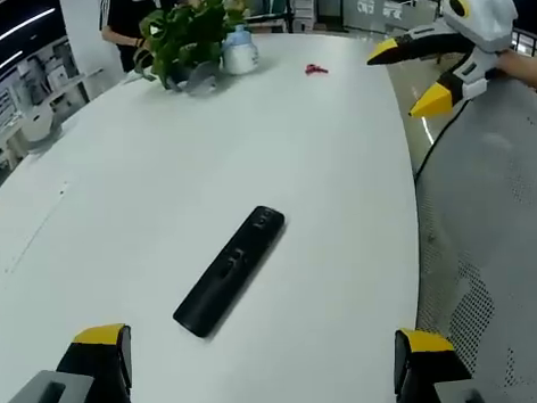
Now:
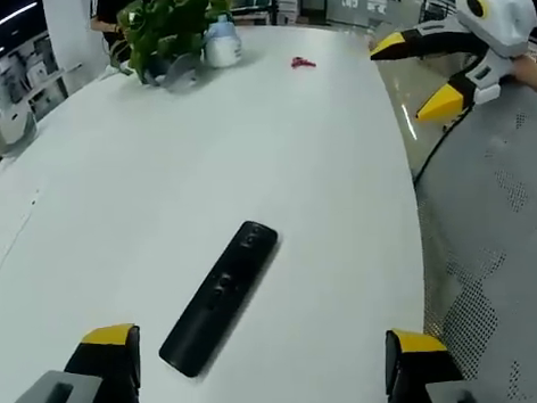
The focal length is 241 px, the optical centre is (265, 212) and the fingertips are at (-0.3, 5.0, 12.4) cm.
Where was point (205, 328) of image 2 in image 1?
[216, 295]
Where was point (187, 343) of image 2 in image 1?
[199, 307]
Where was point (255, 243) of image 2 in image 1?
[265, 224]
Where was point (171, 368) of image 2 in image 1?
[183, 329]
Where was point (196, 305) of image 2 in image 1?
[210, 274]
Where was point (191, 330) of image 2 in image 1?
[204, 296]
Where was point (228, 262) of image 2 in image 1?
[240, 239]
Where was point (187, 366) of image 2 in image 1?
[198, 327]
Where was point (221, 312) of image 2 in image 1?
[231, 282]
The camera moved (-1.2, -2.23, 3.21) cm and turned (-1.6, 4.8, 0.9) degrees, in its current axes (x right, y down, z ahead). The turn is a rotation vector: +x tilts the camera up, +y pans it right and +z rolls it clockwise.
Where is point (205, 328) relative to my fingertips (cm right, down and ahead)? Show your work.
Match in image 1: (216, 295)
Lens distortion: too large to triangulate
Depth by eye ~ 16.6 cm
Right of the camera ~ -4.6 cm
Down from the camera ~ 8.9 cm
Offset = (right, down, depth) - fingertips = (-4.6, 8.9, 16.6) - (-0.3, 5.0, 12.4) = (-4.3, 3.9, 4.2) cm
Is that point where the fingertips would close? no
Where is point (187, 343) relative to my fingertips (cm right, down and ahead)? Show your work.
Match in image 1: (199, 307)
Lens distortion: too large to triangulate
Depth by eye ~ 15.7 cm
Right of the camera ~ -5.9 cm
Down from the camera ~ 10.0 cm
Offset = (right, down, depth) - fingertips = (-5.9, 10.0, 15.7) - (-0.3, 5.0, 12.4) = (-5.6, 5.0, 3.3) cm
Is that point where the fingertips would close? no
